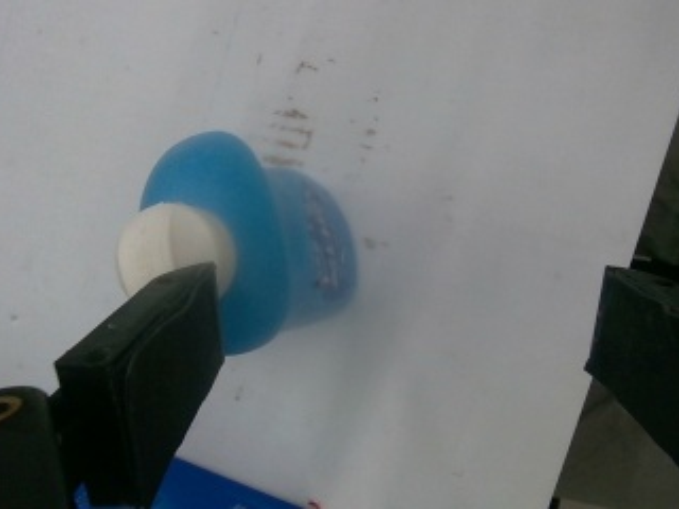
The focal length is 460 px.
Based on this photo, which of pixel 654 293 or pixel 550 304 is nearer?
pixel 654 293

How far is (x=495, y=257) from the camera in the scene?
298mm

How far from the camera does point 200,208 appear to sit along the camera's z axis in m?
0.144

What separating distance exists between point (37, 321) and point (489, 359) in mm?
336

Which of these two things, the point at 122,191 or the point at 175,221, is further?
the point at 122,191

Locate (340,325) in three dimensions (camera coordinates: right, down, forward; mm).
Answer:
(1, 49, 316)

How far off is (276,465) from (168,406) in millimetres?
277

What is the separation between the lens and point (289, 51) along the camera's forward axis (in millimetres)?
324

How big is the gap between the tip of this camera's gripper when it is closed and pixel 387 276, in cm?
19.9

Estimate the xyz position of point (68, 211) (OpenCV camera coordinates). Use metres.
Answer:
(-0.204, -0.033, 0.355)

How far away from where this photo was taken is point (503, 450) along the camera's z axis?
11.68 inches

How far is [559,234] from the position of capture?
29.1 centimetres

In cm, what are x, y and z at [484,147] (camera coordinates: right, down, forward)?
(9.6, -7.0, 29.9)

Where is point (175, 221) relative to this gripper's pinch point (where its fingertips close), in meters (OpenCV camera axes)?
(-0.060, -0.017, 0.017)

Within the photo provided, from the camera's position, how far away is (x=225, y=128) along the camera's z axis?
332 millimetres

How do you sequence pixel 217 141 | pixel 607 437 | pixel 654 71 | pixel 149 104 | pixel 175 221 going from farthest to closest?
pixel 607 437
pixel 149 104
pixel 654 71
pixel 217 141
pixel 175 221

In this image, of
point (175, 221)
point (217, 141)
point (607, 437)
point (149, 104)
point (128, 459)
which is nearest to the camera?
point (128, 459)

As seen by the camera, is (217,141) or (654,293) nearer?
(654,293)

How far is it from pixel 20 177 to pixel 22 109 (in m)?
0.052

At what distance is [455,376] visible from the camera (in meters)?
0.302

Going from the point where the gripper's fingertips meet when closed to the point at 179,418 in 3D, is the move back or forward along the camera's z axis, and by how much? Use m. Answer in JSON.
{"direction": "back", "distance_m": 0.031}

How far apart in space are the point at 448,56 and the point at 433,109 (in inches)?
1.44

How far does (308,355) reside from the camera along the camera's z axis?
0.321 metres

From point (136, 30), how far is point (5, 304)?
0.764 feet

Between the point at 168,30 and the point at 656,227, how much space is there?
440 millimetres

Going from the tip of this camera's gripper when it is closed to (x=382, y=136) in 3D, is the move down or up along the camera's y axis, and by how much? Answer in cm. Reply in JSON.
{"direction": "up", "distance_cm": 8.7}

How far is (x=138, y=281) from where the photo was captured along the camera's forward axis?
0.127 m
